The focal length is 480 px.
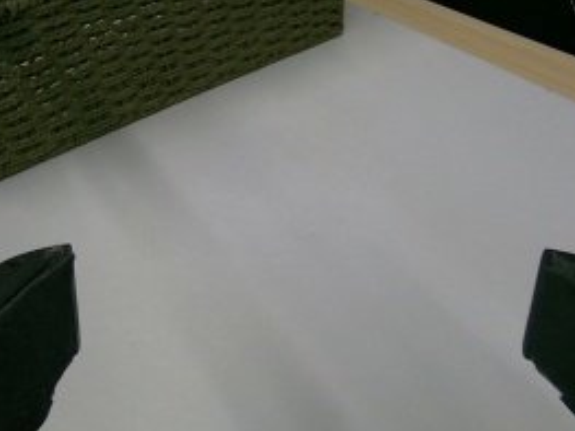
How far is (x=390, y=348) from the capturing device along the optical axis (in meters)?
0.249

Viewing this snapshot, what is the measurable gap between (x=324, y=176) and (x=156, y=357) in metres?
0.171

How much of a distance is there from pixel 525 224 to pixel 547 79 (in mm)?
213

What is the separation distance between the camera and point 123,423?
0.229m

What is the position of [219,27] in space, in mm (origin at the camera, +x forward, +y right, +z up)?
(400, -57, 158)

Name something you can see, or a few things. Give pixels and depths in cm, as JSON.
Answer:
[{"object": "basket", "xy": [119, 51], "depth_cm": 36.1}]

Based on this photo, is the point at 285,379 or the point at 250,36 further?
the point at 250,36

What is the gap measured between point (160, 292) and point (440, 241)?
0.173 meters

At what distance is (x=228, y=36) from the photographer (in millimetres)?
411

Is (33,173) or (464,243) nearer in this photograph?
(464,243)

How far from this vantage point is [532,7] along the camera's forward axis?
4.497 feet

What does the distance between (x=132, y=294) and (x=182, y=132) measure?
0.159 m

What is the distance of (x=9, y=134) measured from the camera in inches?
13.60

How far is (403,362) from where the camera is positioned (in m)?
0.245

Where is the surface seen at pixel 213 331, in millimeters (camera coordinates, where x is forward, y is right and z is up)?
(261, -42, -65)

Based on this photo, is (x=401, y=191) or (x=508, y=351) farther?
(x=401, y=191)

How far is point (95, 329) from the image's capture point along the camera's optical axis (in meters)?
0.266

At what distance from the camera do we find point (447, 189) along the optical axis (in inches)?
12.96
